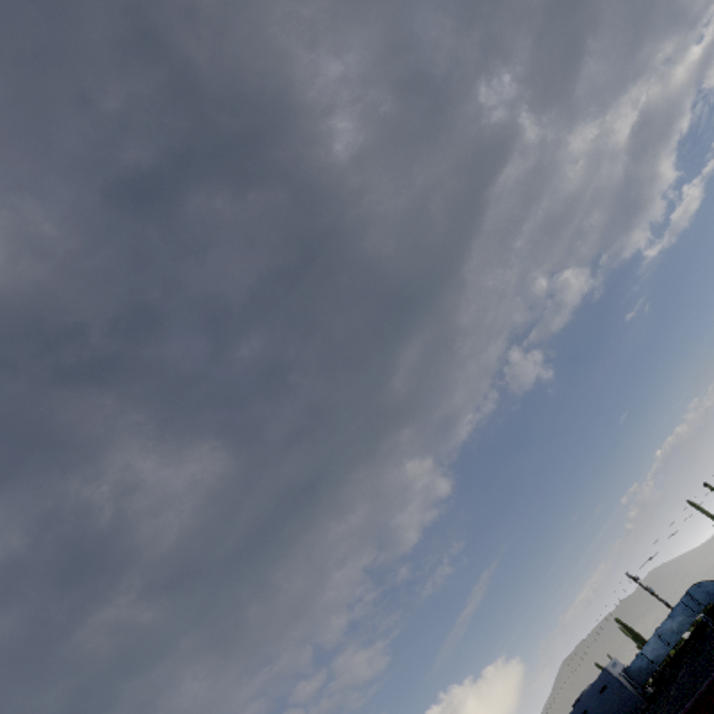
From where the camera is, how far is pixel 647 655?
10.4 meters

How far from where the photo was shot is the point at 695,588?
10.3 meters

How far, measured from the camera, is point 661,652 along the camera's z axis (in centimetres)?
1031

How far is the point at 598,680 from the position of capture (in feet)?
34.6

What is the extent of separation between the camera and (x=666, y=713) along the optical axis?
7.38 meters

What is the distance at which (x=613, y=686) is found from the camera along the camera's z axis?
10373mm
